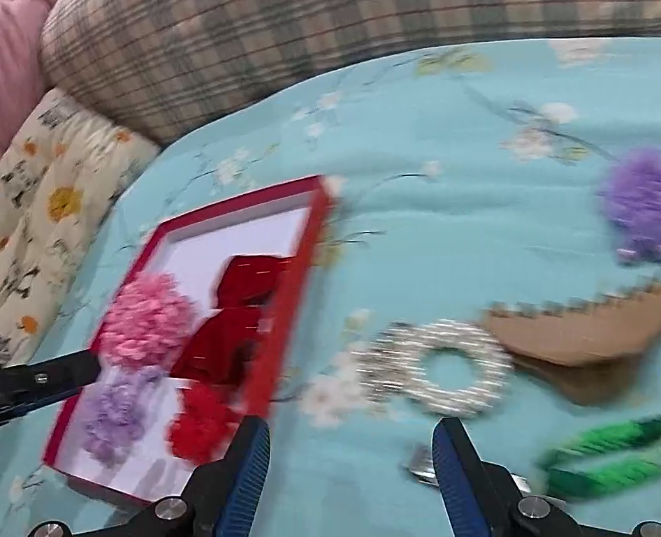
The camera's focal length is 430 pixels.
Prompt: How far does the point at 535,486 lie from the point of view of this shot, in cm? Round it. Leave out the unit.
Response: 16

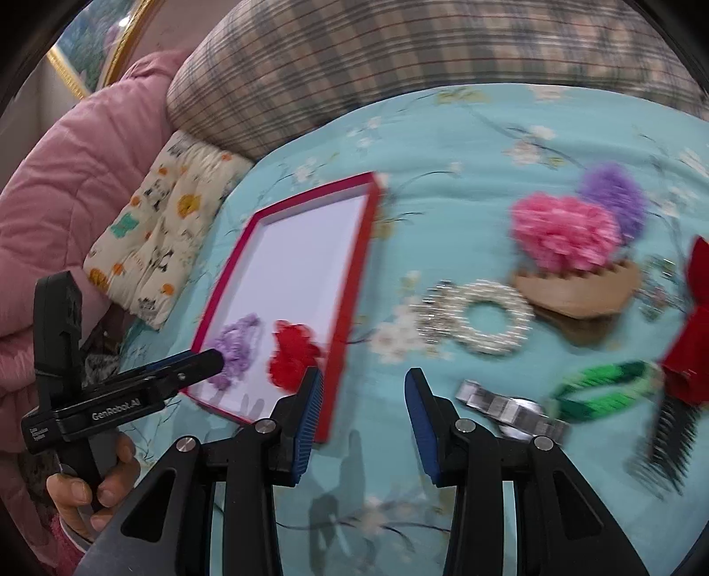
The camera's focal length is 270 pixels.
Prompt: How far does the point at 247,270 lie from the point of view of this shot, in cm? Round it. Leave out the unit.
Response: 36

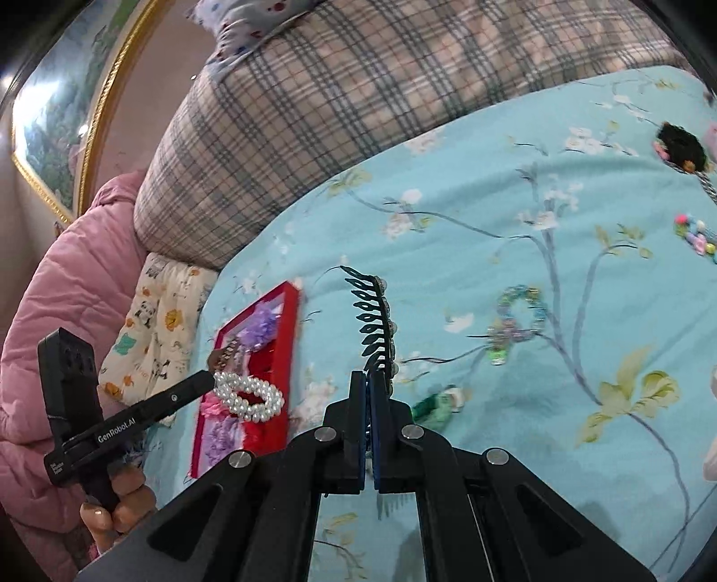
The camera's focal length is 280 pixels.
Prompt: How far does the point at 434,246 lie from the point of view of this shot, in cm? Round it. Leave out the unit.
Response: 29

